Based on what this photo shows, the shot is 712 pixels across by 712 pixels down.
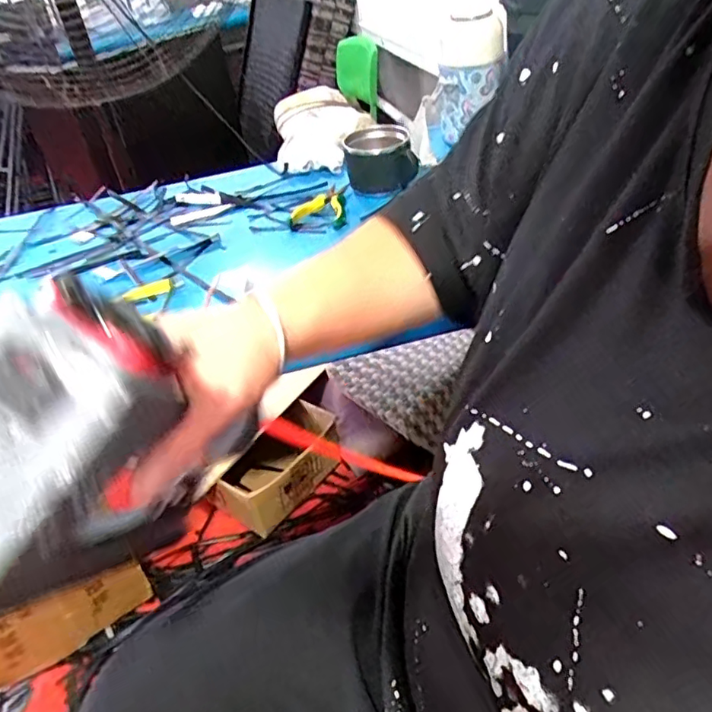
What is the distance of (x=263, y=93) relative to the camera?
2566 millimetres

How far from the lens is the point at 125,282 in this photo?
32.26 inches

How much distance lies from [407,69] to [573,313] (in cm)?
188.9

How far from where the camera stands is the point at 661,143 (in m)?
0.201

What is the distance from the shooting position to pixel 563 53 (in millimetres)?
255

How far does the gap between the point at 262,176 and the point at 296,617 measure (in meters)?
0.849

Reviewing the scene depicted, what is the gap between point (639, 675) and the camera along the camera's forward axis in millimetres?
174

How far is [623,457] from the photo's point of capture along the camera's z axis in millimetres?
192

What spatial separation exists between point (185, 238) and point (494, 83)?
56.3 centimetres

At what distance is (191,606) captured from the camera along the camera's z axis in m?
0.406

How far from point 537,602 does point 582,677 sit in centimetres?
2.6

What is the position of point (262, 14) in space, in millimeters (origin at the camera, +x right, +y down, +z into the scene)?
(-414, -1514, 2488)

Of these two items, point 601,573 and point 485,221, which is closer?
point 601,573

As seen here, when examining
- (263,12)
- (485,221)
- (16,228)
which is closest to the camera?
(485,221)

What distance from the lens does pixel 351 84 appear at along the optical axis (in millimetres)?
1836

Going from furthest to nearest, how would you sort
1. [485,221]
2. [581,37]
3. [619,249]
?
1. [485,221]
2. [581,37]
3. [619,249]

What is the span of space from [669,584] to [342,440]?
937 mm

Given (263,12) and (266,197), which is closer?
(266,197)

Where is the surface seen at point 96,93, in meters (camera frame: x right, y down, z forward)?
(-0.507, -0.515, 1.098)

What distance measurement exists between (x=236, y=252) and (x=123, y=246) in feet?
0.684

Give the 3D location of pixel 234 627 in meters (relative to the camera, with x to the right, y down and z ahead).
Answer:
(-0.082, 0.184, 0.381)

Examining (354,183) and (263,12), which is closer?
(354,183)

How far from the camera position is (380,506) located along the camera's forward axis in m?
0.438
